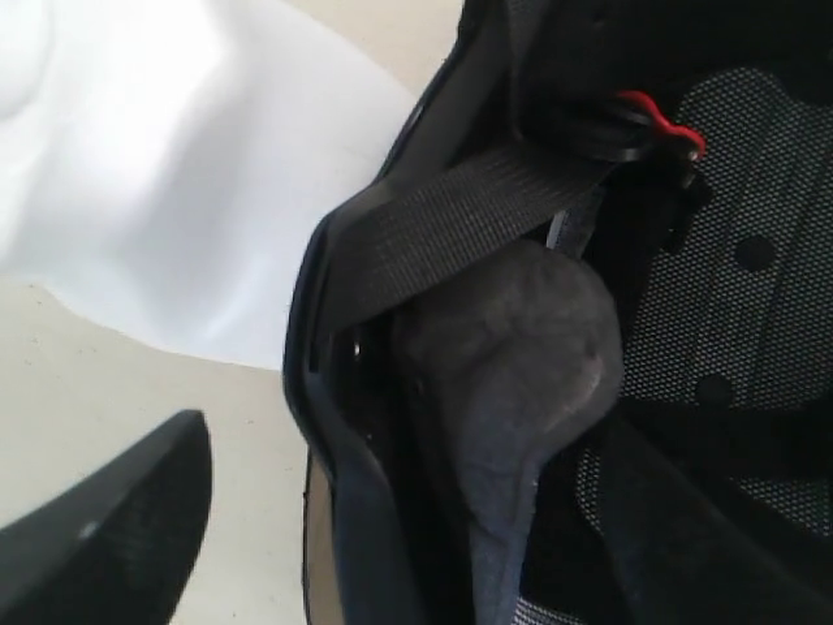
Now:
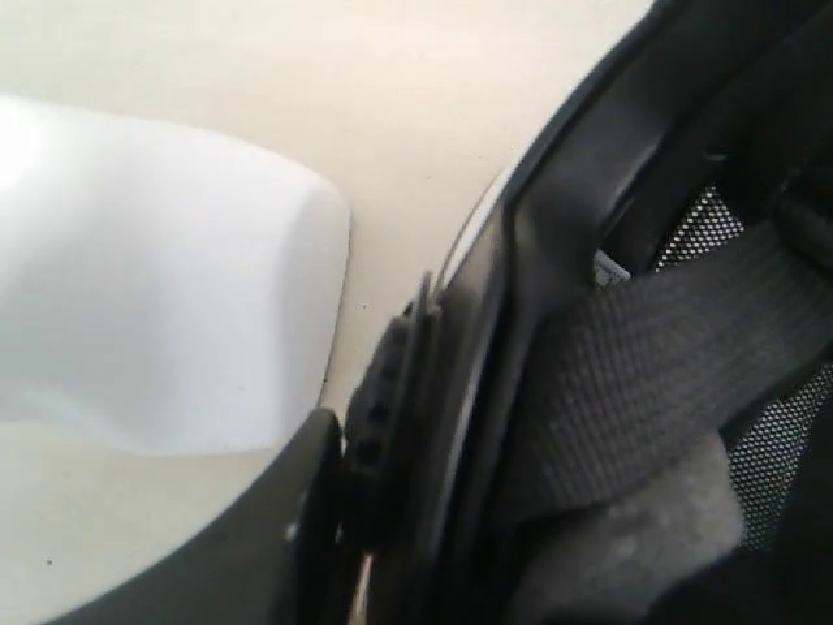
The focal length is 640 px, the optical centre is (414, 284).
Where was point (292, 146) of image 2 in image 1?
[373, 50]
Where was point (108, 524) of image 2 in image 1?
[71, 401]
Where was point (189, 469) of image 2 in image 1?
[178, 365]
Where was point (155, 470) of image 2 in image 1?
[138, 358]
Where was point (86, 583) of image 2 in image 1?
[31, 458]
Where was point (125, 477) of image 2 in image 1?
[101, 356]
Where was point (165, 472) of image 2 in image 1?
[150, 362]
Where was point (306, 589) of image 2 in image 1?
on the gripper
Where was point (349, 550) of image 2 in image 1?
moved
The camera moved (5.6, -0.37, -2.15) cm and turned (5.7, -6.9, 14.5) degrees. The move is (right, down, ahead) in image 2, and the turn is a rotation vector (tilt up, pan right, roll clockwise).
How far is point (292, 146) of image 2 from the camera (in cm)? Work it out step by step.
Same point in image 1: (373, 50)
Lens distortion: small
Corrected for the turn = (373, 50) rotated by (-5.7, 6.9, -14.5) degrees = (402, 128)
Parallax in x = 402 - 292 = 110 px
Pixels from centre = 402 - 414 = -12 px
Depth = (focal length * move right - pixels from centre * move ahead) / parallax = (640 * 5.6 - (-12) * (-2.15)) / 110 = (3584 - 25.8) / 110 = 3558.2 / 110 = 32.3 cm
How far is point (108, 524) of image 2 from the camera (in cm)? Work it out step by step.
Same point in image 1: (71, 401)
Lens distortion: small
Corrected for the turn = (71, 401) rotated by (-5.7, 6.9, -14.5) degrees = (202, 531)
Parallax in x = 202 - 108 = 94 px
Pixels from centre = 202 - 414 = -212 px
Depth = (focal length * move right - pixels from centre * move ahead) / parallax = (640 * 5.6 - (-212) * (-2.15)) / 94 = (3584 - 455.8) / 94 = 3128.2 / 94 = 33.3 cm
